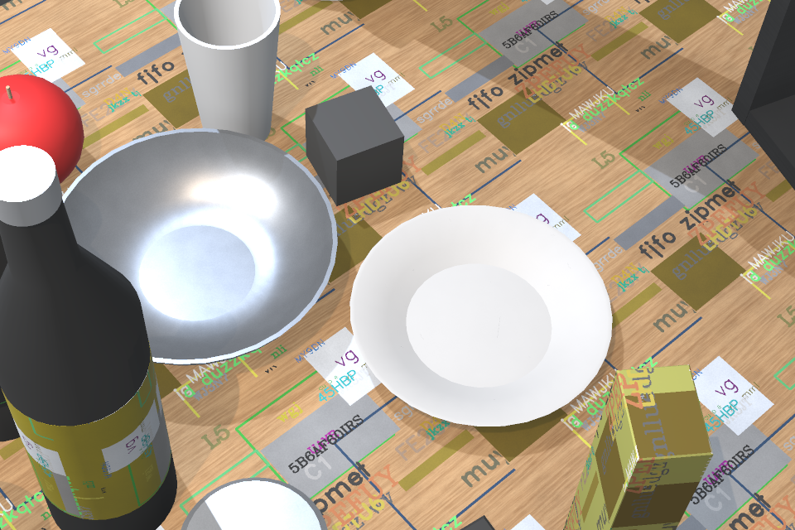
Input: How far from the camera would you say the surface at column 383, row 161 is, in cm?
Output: 93.4
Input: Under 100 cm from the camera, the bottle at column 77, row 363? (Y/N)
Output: Y
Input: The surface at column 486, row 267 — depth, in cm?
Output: 91.9
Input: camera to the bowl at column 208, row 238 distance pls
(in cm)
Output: 92.4
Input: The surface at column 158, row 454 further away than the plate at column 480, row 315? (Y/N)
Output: N
